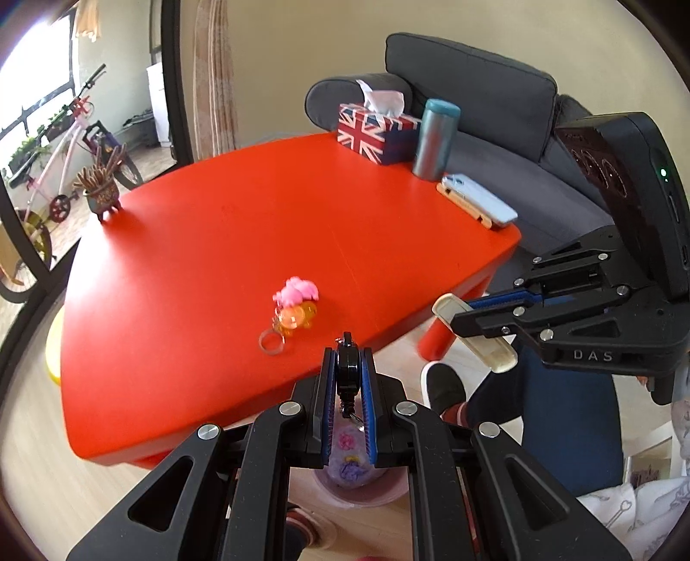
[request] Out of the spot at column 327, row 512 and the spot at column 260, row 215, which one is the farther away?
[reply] spot at column 327, row 512
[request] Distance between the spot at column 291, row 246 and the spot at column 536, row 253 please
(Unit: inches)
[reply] 29.7
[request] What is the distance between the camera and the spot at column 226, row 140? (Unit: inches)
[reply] 46.7
